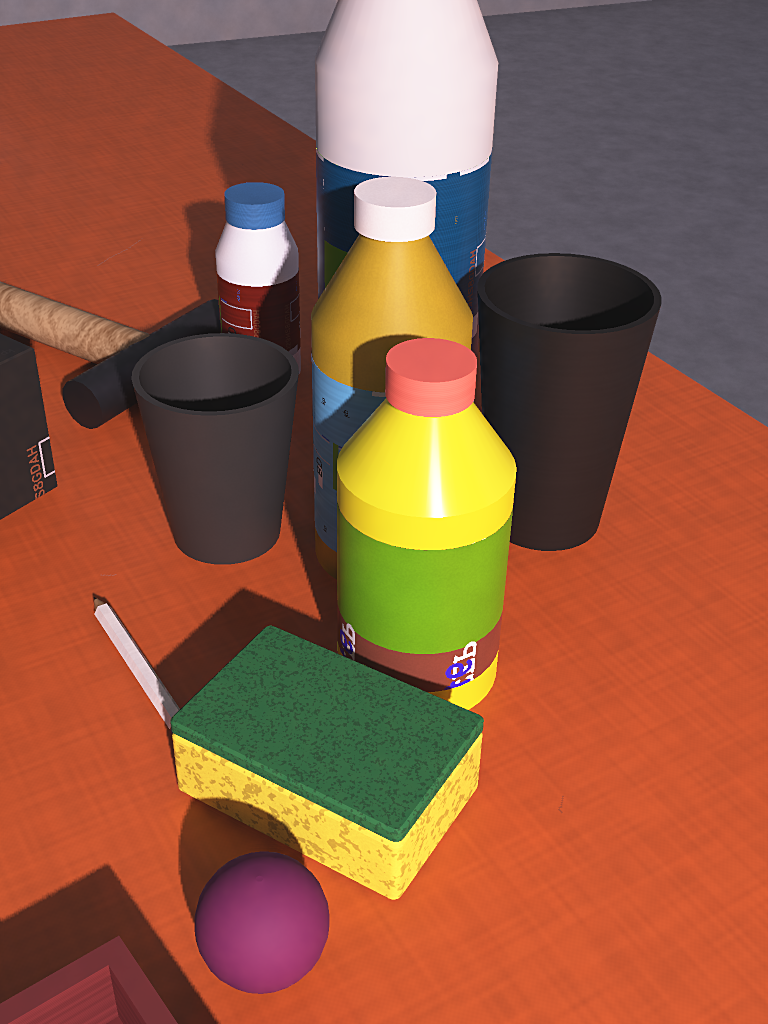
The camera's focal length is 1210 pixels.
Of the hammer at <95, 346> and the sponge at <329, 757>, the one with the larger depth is the hammer.
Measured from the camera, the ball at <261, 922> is 33.9 cm away.
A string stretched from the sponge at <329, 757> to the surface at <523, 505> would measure 17.5 cm.
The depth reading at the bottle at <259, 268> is 60.8 cm.
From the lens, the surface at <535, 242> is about 264.4 cm away.
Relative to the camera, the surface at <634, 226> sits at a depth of 272.6 cm.
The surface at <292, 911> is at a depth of 34.3 cm.
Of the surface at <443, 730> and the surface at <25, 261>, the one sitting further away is the surface at <25, 261>.
